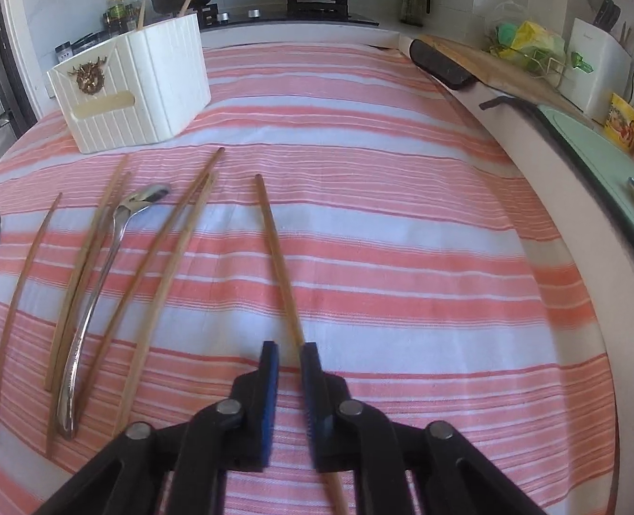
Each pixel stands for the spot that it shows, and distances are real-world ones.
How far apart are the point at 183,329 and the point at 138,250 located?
7.1cm

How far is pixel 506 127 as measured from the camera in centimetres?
23.7

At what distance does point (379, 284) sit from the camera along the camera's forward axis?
156 millimetres

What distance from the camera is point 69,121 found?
0.700 ft

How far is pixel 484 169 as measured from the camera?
238 millimetres

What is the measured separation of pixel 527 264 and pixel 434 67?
14.91 inches

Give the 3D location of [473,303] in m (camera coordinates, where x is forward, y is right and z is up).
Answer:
(0.150, 0.090, -0.025)

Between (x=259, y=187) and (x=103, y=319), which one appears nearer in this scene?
(x=103, y=319)

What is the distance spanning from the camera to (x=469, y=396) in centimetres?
11.8

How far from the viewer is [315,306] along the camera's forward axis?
146 mm

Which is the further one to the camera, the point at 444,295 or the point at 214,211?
the point at 214,211

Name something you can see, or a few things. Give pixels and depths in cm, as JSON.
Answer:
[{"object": "single chopstick", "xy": [279, 257], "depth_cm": 16.4}]

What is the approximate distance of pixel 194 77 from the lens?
0.841 ft

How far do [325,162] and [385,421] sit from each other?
19.6 cm

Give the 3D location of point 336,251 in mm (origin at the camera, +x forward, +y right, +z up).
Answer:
(169, 11, 4)

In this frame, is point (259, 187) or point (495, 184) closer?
point (259, 187)

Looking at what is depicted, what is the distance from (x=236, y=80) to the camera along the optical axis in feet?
1.161

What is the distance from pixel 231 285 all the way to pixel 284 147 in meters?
0.141
